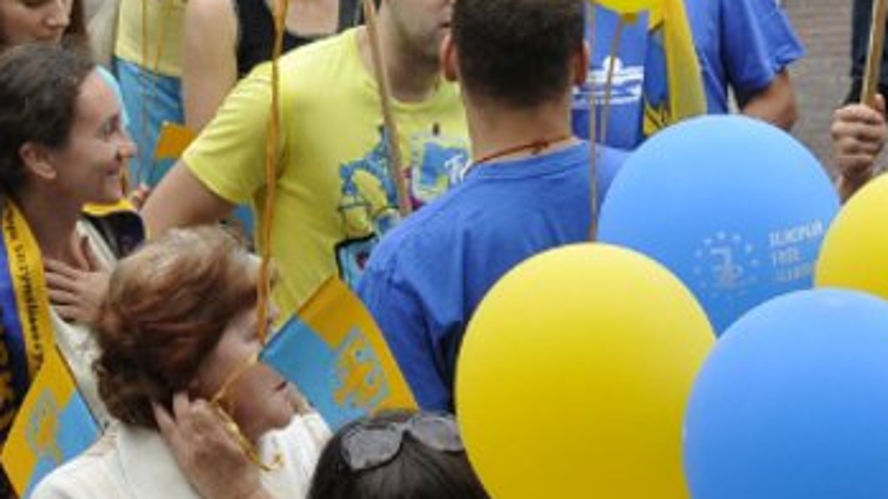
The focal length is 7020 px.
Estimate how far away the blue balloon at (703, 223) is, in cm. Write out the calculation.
Endpoints: (639, 146), (812, 284)
True size ≈ 30.0 cm
Apparent size = √((812 - 639)² + (284 - 146)²) = 221 px
Distance from the camera = focal length × true size / apparent size = 7020 × 30.0 / 221 = 952.9 cm
